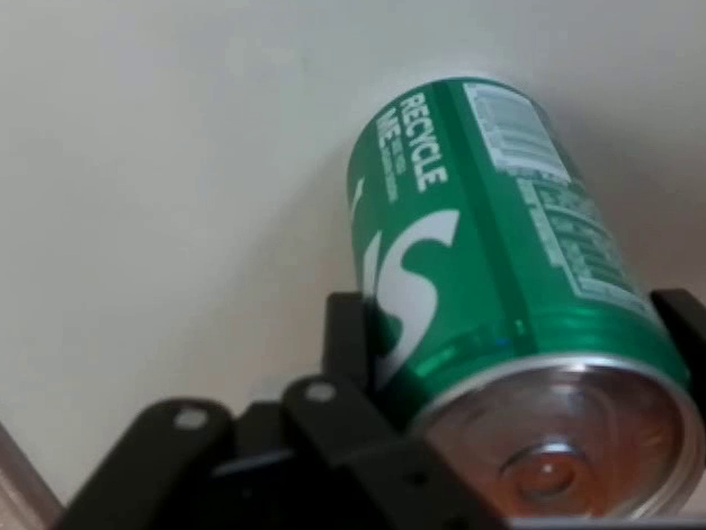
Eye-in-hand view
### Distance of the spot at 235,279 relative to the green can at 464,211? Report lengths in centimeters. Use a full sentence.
A string stretched from the green can at 464,211 to the spot at 235,279 would measure 10.4 centimeters.

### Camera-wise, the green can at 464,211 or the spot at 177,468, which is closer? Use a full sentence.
Between the green can at 464,211 and the spot at 177,468, the one more in the foreground is the spot at 177,468.

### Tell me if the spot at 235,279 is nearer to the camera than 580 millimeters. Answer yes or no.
Yes.

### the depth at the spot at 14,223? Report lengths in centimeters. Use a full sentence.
The spot at 14,223 appears at a camera distance of 22.6 centimeters.

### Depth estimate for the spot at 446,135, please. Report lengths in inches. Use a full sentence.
The range from the camera to the spot at 446,135 is 7.1 inches.

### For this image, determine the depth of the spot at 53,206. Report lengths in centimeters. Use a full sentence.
The distance from the camera to the spot at 53,206 is 22.3 centimeters.

